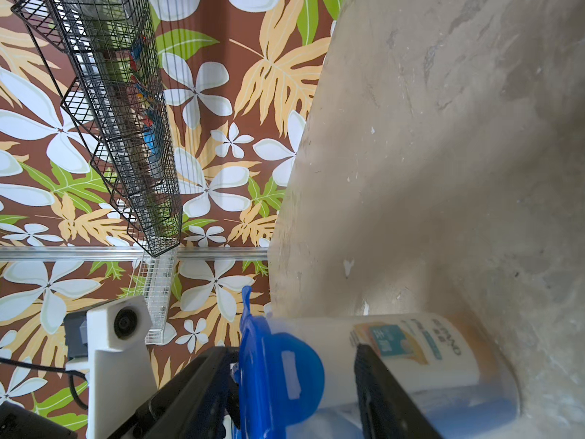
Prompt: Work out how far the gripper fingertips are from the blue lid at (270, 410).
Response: The fingertips are 3 centimetres from the blue lid at (270, 410).

